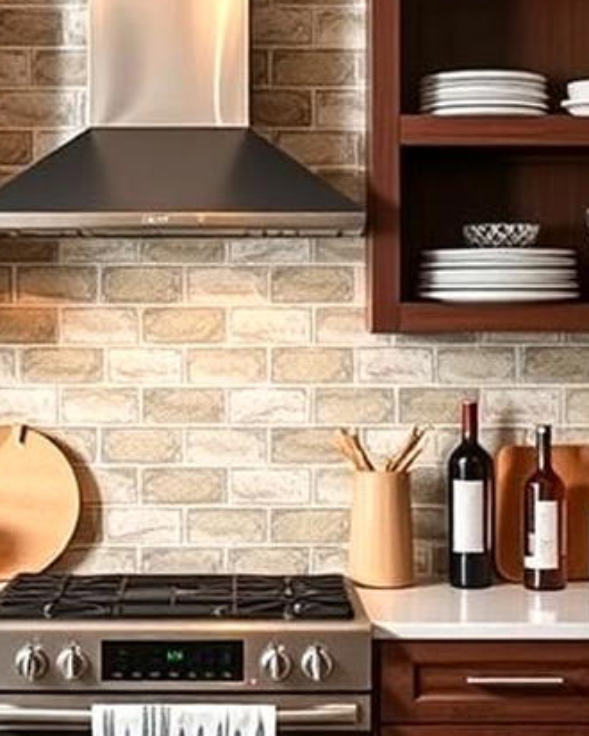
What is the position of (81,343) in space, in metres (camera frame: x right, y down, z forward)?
(-0.48, -0.05, 4.29)

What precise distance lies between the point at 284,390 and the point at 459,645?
2.79 ft

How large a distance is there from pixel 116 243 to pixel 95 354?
0.25m

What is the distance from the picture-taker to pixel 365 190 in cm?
426

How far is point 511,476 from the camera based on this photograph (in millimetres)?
4286

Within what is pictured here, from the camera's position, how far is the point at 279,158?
393 centimetres

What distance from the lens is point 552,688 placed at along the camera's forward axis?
368cm

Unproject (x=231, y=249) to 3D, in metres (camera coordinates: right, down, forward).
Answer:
(-0.14, -0.27, 4.30)

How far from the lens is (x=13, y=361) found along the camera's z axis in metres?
4.28

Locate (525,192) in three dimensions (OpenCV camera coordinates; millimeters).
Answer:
(513, -392, 4313)

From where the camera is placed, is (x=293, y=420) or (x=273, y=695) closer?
(x=273, y=695)

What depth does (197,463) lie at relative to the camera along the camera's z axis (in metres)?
4.29

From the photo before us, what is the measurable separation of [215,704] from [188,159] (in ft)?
3.61

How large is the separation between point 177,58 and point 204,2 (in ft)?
0.43

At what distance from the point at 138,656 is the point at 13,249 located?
3.60 ft

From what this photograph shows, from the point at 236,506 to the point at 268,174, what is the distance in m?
0.82

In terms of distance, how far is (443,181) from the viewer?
4.30 metres

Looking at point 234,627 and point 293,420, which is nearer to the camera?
point 234,627

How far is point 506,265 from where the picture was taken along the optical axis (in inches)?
159

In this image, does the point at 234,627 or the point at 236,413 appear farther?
the point at 236,413

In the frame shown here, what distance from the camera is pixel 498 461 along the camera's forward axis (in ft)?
14.1
